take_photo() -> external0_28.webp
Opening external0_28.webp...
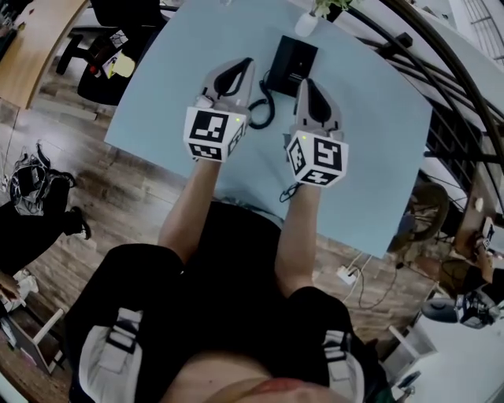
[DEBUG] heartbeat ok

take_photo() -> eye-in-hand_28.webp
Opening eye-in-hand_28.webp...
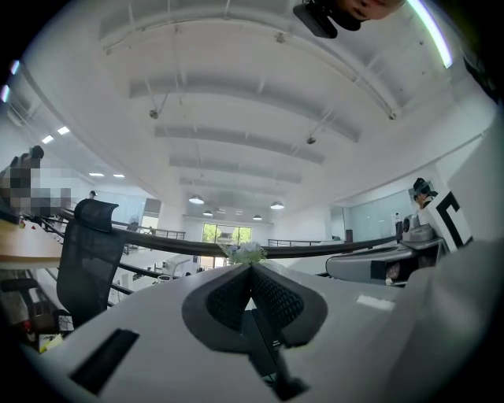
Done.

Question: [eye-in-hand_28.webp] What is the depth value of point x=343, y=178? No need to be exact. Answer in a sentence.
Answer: It's roughly 301 cm from the lens.

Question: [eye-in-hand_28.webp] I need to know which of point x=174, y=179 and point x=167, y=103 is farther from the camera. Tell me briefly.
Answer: point x=174, y=179

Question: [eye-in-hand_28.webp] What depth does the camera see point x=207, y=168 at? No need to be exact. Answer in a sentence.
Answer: That's 425 cm.

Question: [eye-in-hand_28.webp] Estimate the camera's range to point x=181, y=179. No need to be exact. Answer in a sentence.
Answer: I'd say 488 cm.

